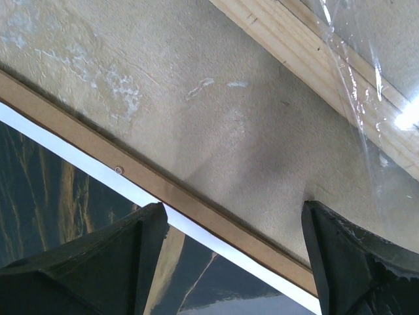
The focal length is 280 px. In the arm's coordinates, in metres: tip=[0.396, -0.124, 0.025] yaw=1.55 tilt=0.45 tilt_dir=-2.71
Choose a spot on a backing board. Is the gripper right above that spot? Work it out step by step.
Backing board: at (66, 127)
Spot straight below the gripper: (239, 198)
Error right in the image ≈ -0.095 m
Error up in the image ≈ 0.037 m
Image right, in the arm's axes = (cos(yaw), sin(yaw)) = (cos(1.55), sin(1.55)) = (0.021, 1.000)
Image up, in the arm's axes = (-sin(yaw), cos(yaw)) = (-1.000, 0.021)
Move = error right · image right + error up · image up = -0.095 · (0.021, 1.000) + 0.037 · (-1.000, 0.021) = (-0.039, -0.094) m
Goal = tip + move = (0.396, -0.124) + (-0.039, -0.094) = (0.357, -0.218) m
Length of the move = √((-0.039)² + (-0.094)²) = 0.102 m
Lined up (within 0.02 m)? 0.102 ≥ 0.02, so no
